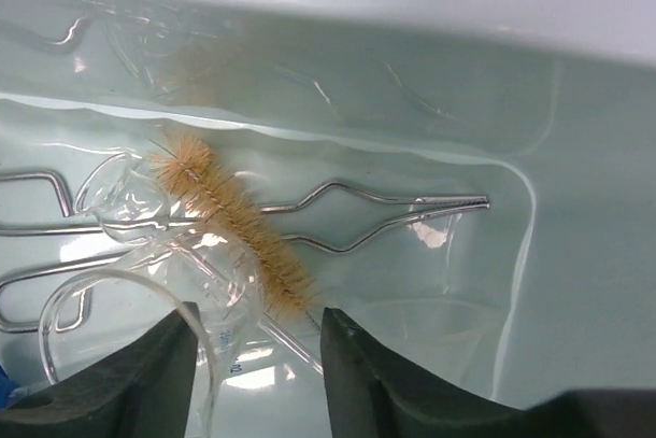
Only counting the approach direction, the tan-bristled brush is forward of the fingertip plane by 7.1 centimetres.
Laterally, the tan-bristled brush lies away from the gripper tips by 2.8 centimetres to the left.
